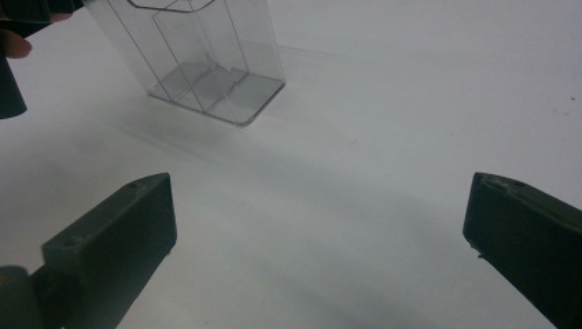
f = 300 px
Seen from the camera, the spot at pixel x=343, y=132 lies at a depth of 203 millimeters.
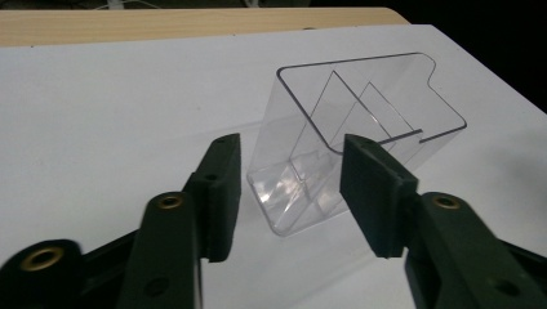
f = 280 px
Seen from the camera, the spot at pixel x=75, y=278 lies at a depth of 61 millimeters.
